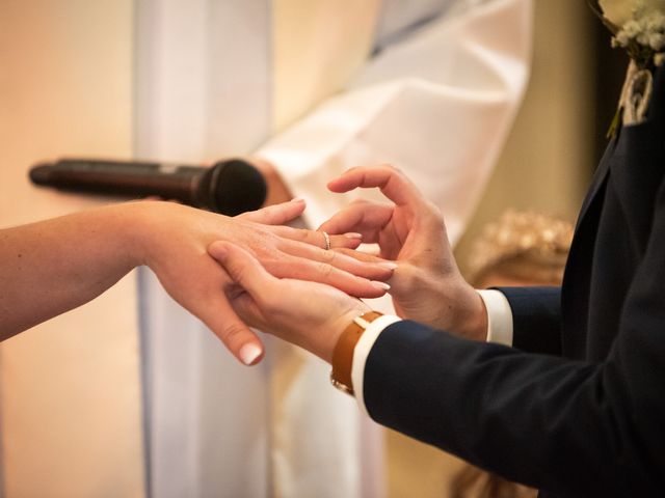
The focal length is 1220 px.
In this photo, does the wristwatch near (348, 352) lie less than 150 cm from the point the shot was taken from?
yes

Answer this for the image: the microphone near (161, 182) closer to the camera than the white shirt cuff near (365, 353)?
no

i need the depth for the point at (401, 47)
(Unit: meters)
About 1.673 m.

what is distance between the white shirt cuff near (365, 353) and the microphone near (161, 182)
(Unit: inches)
Roughly 18.5 in.

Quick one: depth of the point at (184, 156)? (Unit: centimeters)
151.9 cm from the camera.

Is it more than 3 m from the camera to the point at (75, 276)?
no

